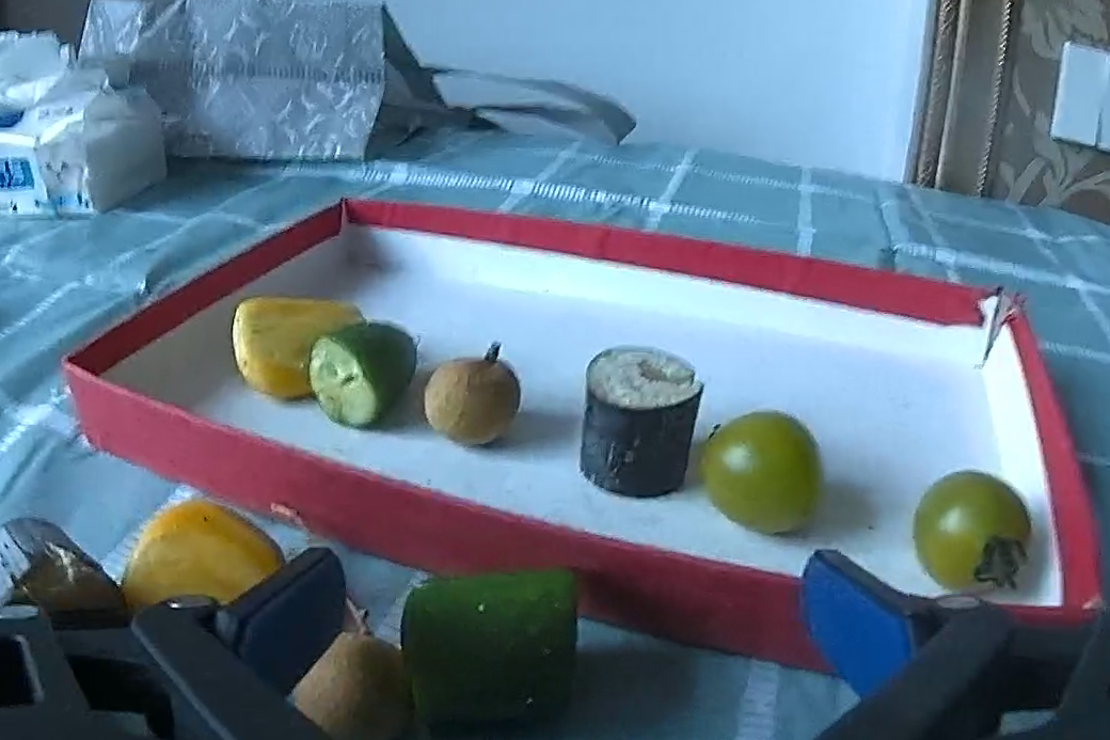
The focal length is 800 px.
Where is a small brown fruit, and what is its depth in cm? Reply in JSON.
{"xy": [469, 400], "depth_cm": 24.6}
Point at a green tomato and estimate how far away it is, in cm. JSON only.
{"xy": [972, 521], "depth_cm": 18.9}
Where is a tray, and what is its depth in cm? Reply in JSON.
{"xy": [871, 357], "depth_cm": 31.8}
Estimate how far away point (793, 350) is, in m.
0.32
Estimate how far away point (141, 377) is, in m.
0.26
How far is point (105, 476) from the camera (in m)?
0.23
